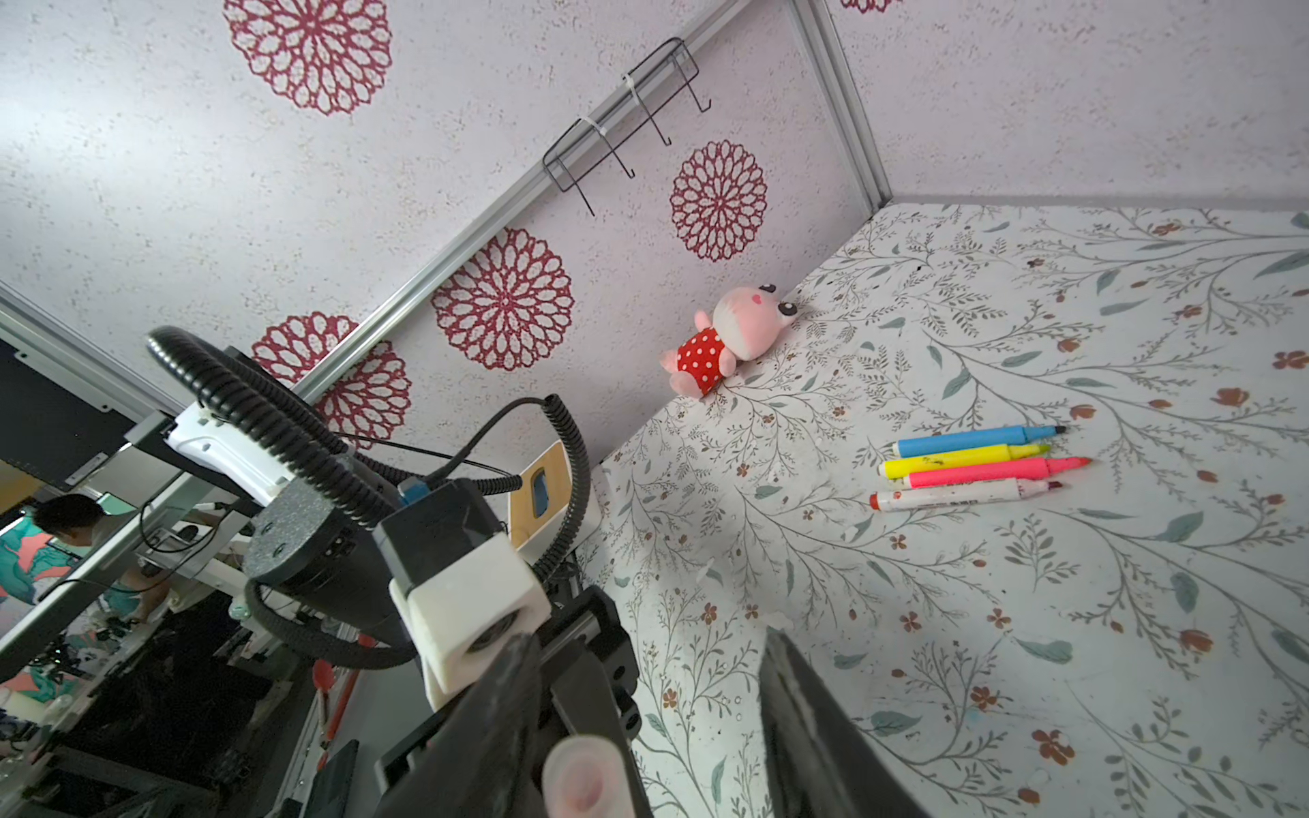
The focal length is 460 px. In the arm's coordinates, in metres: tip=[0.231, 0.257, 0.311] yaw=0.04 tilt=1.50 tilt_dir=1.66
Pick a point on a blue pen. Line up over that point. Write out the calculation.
Blue pen: at (1016, 435)
Where the gripper would land: below the image
Offset right in the image: about 0.173 m
Offset up in the image: about 0.242 m
Image right, in the arm's axes = (cos(yaw), sin(yaw)) = (cos(0.04), sin(0.04)) = (0.999, 0.040)
Image up, in the arm's axes = (-sin(yaw), cos(yaw)) = (-0.040, 0.999)
Move = offset right * image right + offset up * image up = 0.173 * (0.999, 0.040) + 0.242 * (-0.040, 0.999) = (0.163, 0.249) m
New position = tip + move = (0.231, 0.257) + (0.163, 0.249) = (0.394, 0.506) m
Distance to move = sqrt(0.163^2 + 0.249^2) = 0.298 m
Lined up before moving (within 0.02 m)? 0.298 >= 0.02, so no
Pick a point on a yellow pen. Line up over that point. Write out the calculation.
Yellow pen: at (893, 470)
Where the gripper would land: below the image
Offset right in the image: about 0.082 m
Offset up in the image: about 0.265 m
Image right, in the arm's axes = (cos(yaw), sin(yaw)) = (cos(0.04), sin(0.04)) = (0.999, 0.040)
Image up, in the arm's axes = (-sin(yaw), cos(yaw)) = (-0.040, 0.999)
Move = offset right * image right + offset up * image up = 0.082 * (0.999, 0.040) + 0.265 * (-0.040, 0.999) = (0.071, 0.268) m
New position = tip + move = (0.231, 0.257) + (0.071, 0.268) = (0.302, 0.525) m
Distance to move = sqrt(0.071^2 + 0.268^2) = 0.277 m
Lined up before moving (within 0.02 m)? 0.277 >= 0.02, so no
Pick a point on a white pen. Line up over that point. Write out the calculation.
White pen: at (997, 489)
Where the gripper would land: below the image
Offset right in the image: about 0.136 m
Offset up in the image: about 0.207 m
Image right, in the arm's axes = (cos(yaw), sin(yaw)) = (cos(0.04), sin(0.04)) = (0.999, 0.040)
Image up, in the arm's axes = (-sin(yaw), cos(yaw)) = (-0.040, 0.999)
Move = offset right * image right + offset up * image up = 0.136 * (0.999, 0.040) + 0.207 * (-0.040, 0.999) = (0.128, 0.212) m
New position = tip + move = (0.231, 0.257) + (0.128, 0.212) = (0.359, 0.469) m
Distance to move = sqrt(0.128^2 + 0.212^2) = 0.248 m
Lined up before moving (within 0.02 m)? 0.248 >= 0.02, so no
